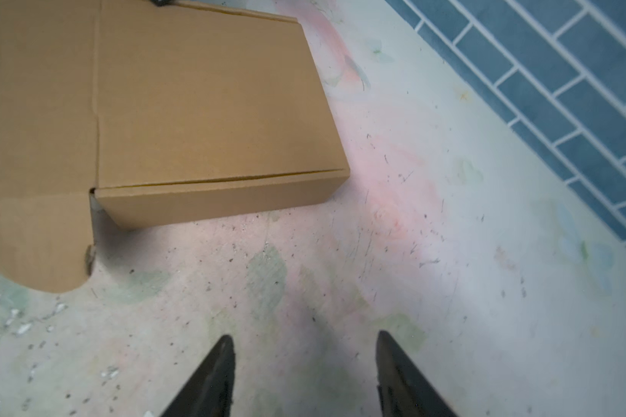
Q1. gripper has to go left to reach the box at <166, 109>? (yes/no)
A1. Yes.

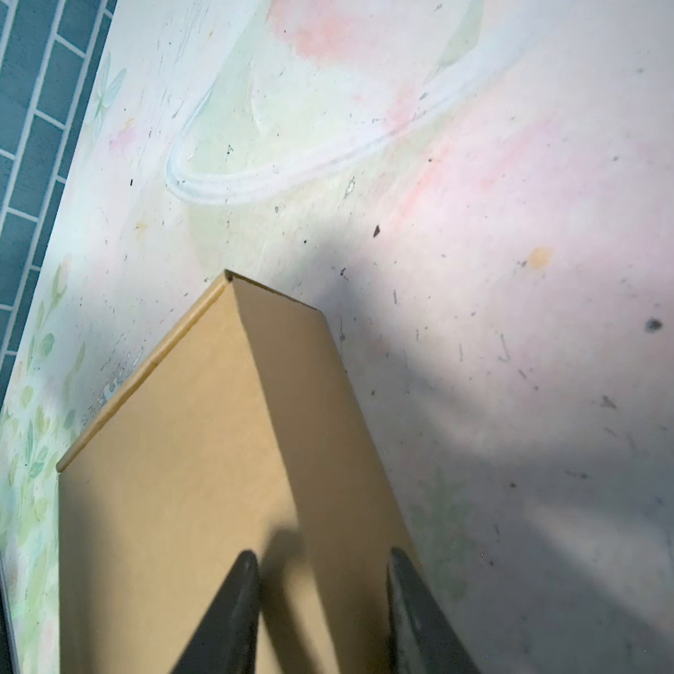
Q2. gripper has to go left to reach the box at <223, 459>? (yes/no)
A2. Yes.

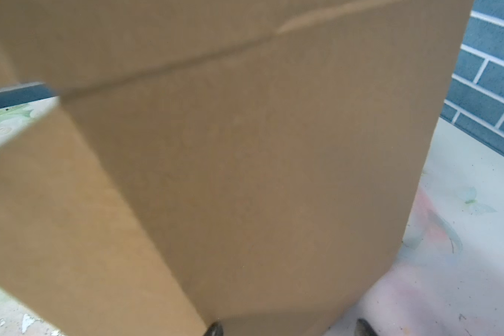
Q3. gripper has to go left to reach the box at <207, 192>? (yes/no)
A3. Yes.

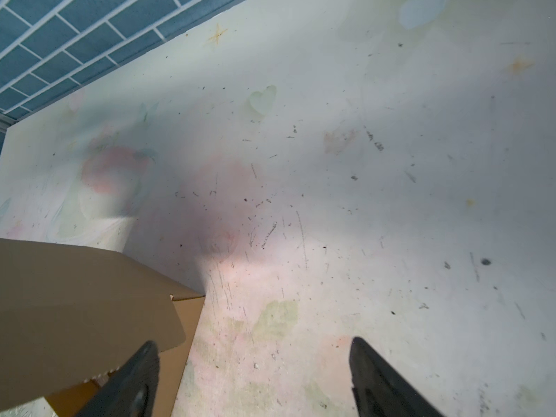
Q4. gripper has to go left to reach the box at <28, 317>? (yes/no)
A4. Yes.

